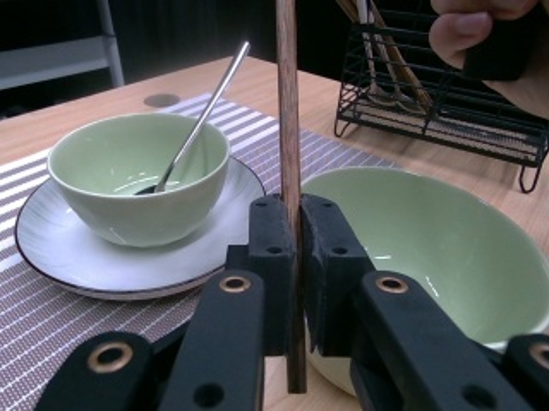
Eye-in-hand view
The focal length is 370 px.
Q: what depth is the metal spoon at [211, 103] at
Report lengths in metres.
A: 0.296 metres.
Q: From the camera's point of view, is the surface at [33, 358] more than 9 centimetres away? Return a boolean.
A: True
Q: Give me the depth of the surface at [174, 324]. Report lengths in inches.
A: 9.0 inches.
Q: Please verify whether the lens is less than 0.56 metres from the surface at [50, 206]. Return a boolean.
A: True
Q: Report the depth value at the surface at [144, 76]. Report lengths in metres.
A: 2.234 metres.
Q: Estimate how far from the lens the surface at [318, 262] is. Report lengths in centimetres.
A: 8.1 centimetres.
